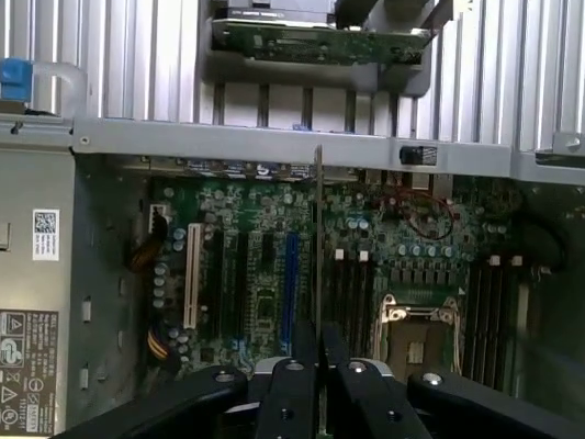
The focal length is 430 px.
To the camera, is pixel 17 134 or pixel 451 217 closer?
pixel 17 134

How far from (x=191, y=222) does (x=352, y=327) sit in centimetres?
16.6

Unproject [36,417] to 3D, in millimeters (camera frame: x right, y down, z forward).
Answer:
(-130, 101, 216)

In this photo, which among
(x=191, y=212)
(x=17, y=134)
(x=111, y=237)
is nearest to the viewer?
(x=17, y=134)

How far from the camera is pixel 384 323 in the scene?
38.4cm

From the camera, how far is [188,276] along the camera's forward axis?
13.98 inches

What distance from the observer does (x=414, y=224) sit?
382 millimetres

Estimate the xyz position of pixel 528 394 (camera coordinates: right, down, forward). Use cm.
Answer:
(20.8, 15.4, 38.7)

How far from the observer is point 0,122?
0.204 metres

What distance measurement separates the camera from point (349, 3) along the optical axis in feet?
1.149

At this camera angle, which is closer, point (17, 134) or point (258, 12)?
point (17, 134)

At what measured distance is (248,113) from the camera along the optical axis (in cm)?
38.3

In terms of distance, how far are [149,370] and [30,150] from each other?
170mm

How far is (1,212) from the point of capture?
208 mm

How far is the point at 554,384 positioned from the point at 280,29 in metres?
0.351

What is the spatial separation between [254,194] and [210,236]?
0.051 meters

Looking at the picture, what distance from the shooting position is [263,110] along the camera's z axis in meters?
0.386

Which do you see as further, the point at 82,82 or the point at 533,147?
the point at 533,147

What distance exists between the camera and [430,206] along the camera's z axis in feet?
1.254

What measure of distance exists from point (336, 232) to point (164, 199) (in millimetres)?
149

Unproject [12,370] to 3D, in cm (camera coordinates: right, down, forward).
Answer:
(-14.1, 7.6, 21.3)

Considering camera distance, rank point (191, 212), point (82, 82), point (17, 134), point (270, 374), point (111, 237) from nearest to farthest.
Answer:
1. point (270, 374)
2. point (17, 134)
3. point (82, 82)
4. point (111, 237)
5. point (191, 212)

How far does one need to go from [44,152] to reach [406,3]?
0.319 meters
